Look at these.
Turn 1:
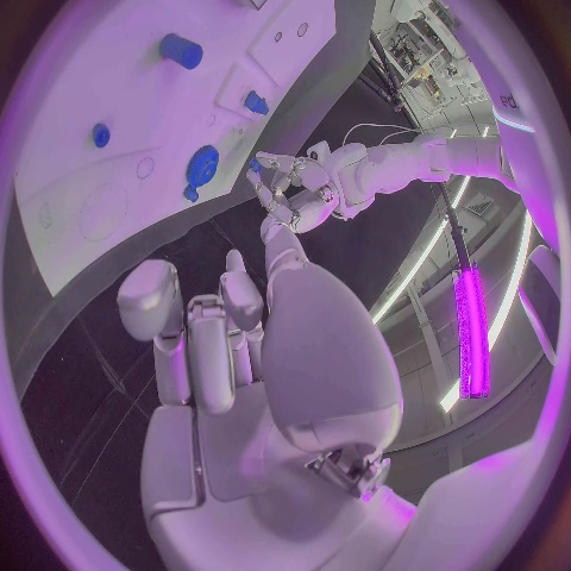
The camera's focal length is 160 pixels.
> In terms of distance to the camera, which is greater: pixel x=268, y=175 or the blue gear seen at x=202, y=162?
pixel x=268, y=175
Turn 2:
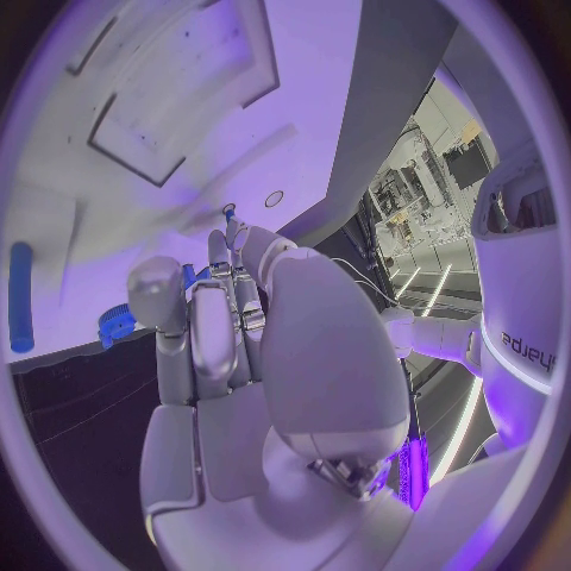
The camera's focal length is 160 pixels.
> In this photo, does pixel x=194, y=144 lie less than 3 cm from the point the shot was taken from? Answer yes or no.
no
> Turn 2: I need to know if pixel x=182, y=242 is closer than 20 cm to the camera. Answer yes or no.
yes
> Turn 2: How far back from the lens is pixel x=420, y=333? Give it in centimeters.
about 34.0 cm
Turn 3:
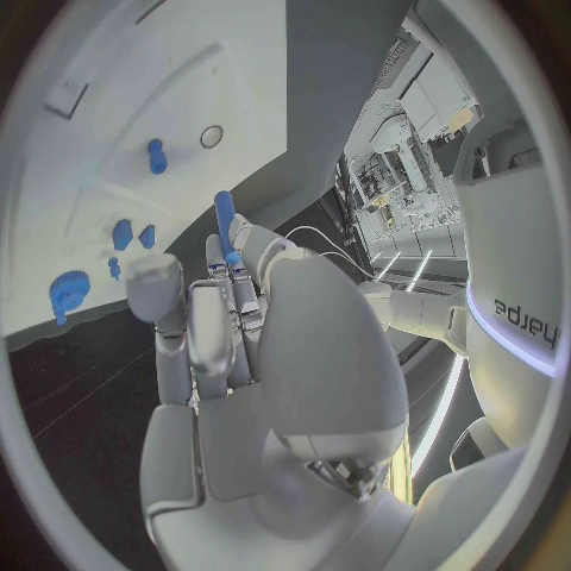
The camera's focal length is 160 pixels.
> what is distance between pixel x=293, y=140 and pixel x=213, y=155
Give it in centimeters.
about 12.5 cm
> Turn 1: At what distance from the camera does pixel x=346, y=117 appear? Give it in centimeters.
about 52.4 cm
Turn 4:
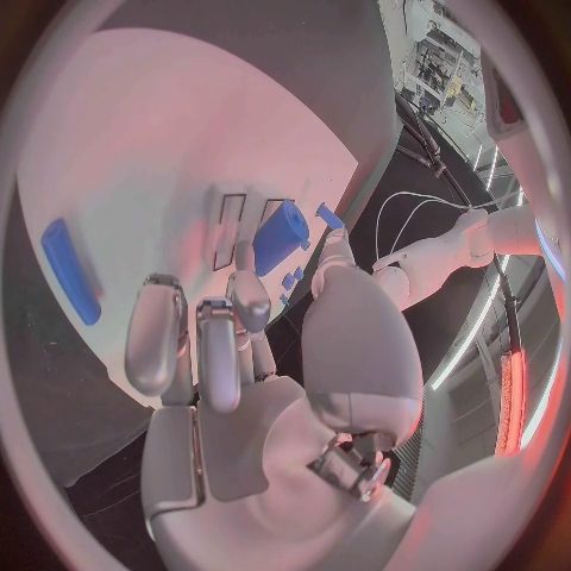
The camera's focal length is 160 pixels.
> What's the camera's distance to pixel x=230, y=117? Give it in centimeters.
about 7.1 cm
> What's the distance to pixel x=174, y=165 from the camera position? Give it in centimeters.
about 6.6 cm
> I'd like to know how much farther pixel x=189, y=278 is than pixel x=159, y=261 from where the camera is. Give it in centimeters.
about 3.3 cm
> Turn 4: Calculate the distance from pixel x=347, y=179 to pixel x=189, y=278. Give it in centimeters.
about 29.4 cm
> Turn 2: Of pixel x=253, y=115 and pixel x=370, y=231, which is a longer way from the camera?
pixel x=370, y=231
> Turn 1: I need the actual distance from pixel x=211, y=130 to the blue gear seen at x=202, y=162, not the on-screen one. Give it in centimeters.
about 4.1 cm
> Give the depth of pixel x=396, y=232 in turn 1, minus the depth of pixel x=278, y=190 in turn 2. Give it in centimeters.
78.4 cm
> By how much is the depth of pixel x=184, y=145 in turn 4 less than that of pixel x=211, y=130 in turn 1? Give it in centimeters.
11.7 cm
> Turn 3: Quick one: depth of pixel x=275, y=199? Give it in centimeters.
about 37.7 cm
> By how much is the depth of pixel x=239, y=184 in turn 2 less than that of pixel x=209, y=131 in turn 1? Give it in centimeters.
6.4 cm
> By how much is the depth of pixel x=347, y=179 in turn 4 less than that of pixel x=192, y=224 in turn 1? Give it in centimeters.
6.9 cm
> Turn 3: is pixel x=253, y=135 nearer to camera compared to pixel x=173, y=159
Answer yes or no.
no
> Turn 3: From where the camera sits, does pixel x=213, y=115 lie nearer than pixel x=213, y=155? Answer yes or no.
yes
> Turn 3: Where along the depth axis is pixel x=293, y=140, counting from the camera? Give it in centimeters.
about 20.2 cm
